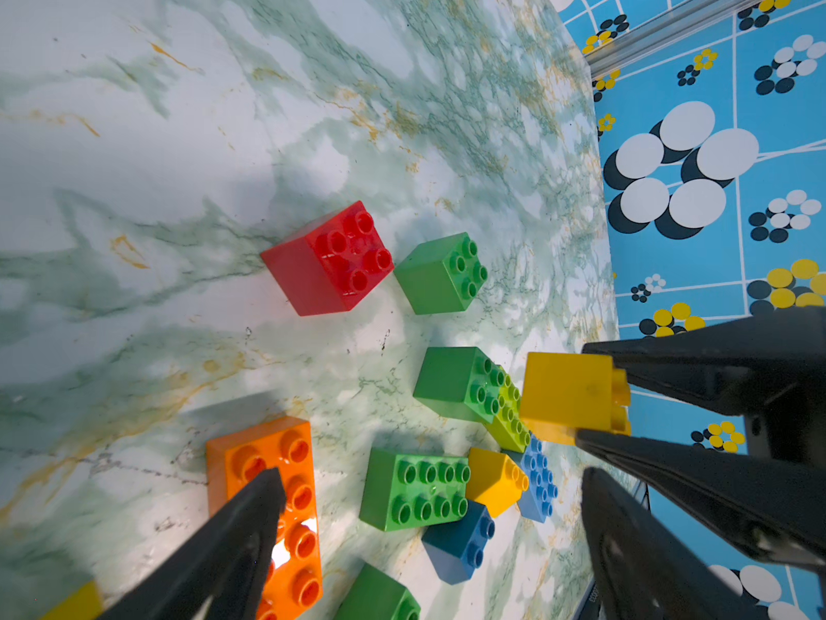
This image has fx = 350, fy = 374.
Could you check whether the gripper is right or left of the green square brick located at x=379, y=599 in this image?
(A) left
(B) right
(B)
In this photo, is the yellow brick located at x=496, y=485 on the left or the right side of the gripper?
(A) right
(B) left
(A)
Which way, up or down in the image, would the yellow brick located at x=496, y=485 have to slide to end up at the green square brick located at x=379, y=599?
(A) down
(B) up
(A)
Looking at this shot, are the fingertips on the right side of the blue brick located at x=455, y=541?
(A) No
(B) Yes
(A)
gripper needs to close in on the blue brick located at x=455, y=541 — up or down in the frame?
(A) down
(B) up
(A)
